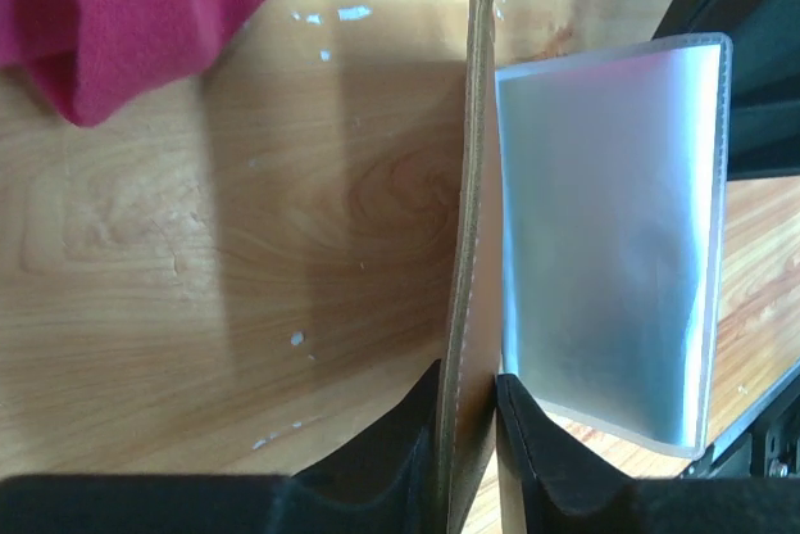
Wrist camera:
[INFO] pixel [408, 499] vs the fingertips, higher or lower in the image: lower
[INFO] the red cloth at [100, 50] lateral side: left
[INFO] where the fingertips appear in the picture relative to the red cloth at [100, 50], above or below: below
